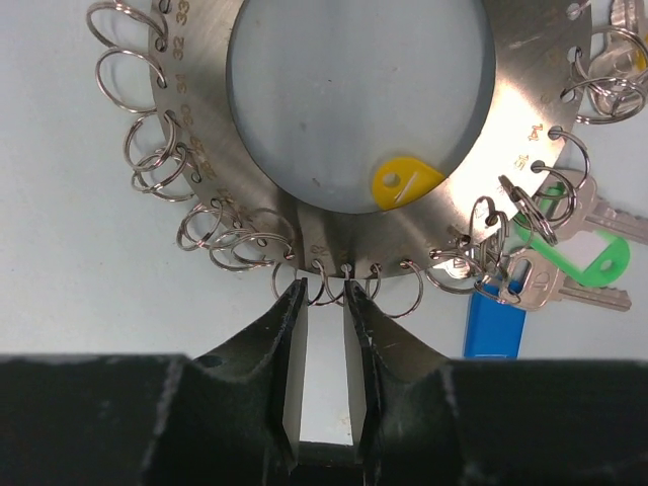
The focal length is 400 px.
less depth (point (215,258) vs point (544,117)): Point (544,117)
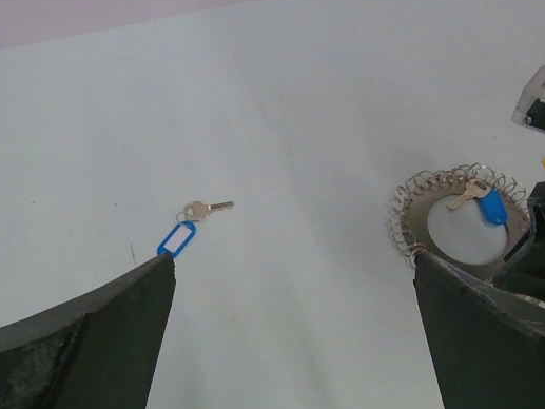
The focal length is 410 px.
less depth (point (242,23) vs point (6,240)): Point (6,240)
